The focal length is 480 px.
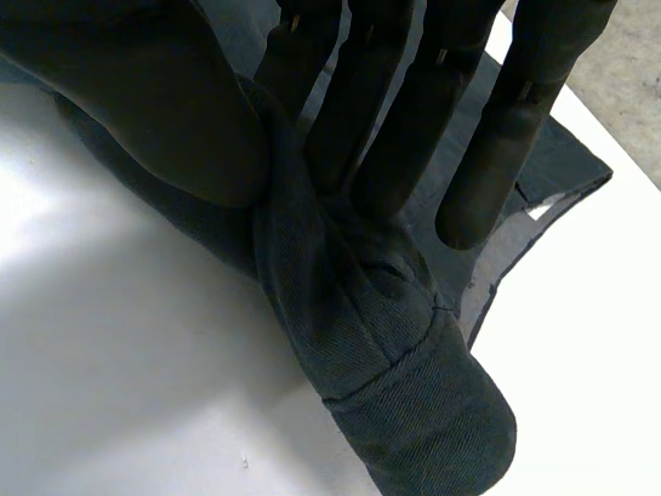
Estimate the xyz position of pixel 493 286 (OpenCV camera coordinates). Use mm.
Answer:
(87, 21, 260)

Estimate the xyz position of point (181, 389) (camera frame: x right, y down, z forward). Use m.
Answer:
(-0.044, 0.042, 0.141)

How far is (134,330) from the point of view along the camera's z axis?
0.14m

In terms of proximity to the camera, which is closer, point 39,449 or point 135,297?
point 39,449

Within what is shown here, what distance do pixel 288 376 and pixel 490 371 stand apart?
110 millimetres

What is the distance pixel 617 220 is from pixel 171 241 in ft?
1.39

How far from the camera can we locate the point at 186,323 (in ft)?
0.50

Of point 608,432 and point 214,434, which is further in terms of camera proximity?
point 608,432

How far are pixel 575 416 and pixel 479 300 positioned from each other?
0.245 ft

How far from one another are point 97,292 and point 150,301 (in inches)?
0.63

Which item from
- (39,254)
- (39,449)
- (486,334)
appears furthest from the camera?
(486,334)

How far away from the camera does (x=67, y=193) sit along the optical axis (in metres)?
0.15

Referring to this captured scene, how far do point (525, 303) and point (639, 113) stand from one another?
46.3cm

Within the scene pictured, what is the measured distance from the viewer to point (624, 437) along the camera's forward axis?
258mm

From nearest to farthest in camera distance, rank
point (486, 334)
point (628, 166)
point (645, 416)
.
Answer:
point (486, 334), point (645, 416), point (628, 166)

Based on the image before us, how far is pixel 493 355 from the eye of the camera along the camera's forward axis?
0.762 ft

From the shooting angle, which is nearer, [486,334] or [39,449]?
[39,449]

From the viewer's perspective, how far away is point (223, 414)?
0.14 m

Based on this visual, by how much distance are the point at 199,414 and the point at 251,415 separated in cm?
1.7

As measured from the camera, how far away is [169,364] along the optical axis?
143mm

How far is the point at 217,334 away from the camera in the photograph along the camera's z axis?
6.15 inches

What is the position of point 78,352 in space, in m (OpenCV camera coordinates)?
(-0.070, 0.029, 0.131)

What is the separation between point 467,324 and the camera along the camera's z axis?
232 mm
